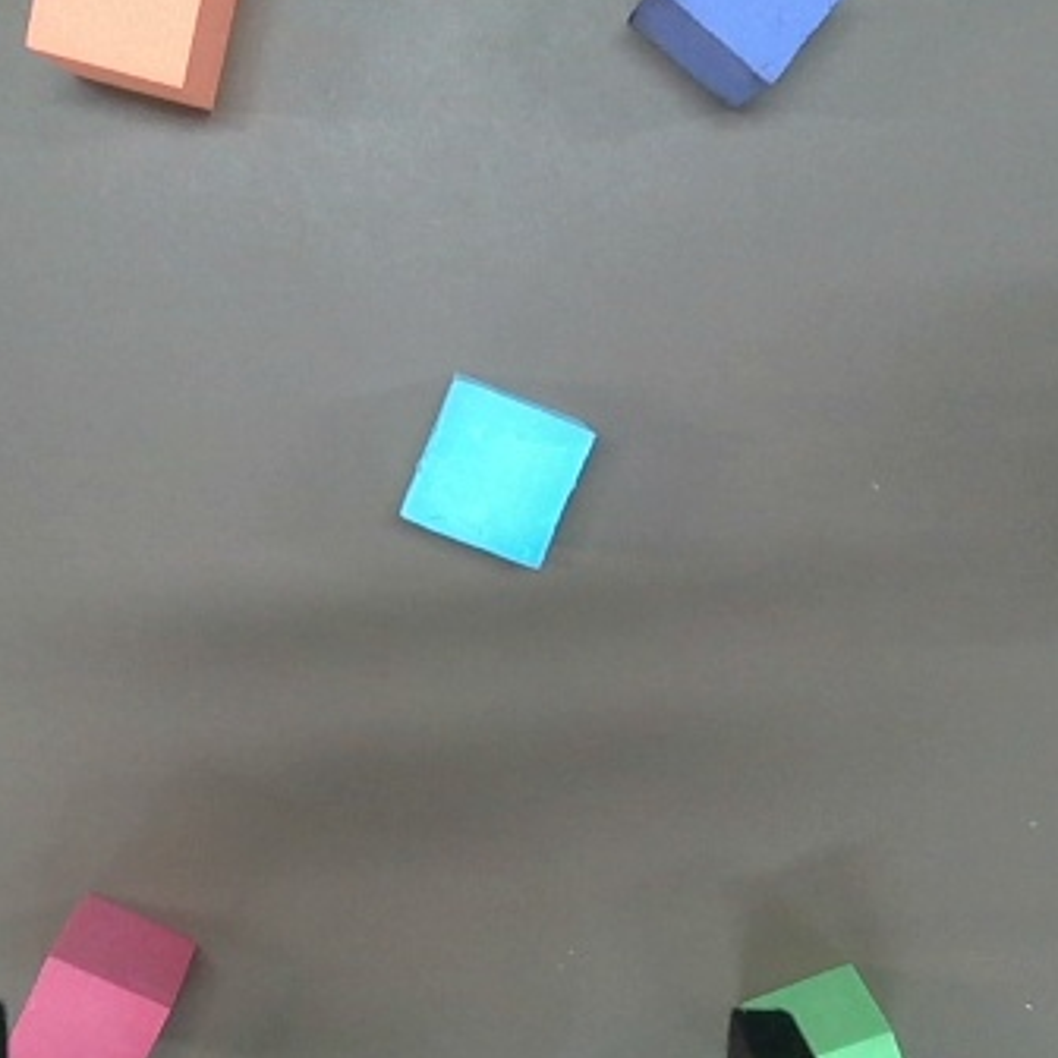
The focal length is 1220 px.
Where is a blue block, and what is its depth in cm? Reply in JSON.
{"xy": [499, 464], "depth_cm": 48.6}
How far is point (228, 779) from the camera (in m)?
0.576
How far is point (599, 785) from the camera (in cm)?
57.8
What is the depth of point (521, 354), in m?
0.535
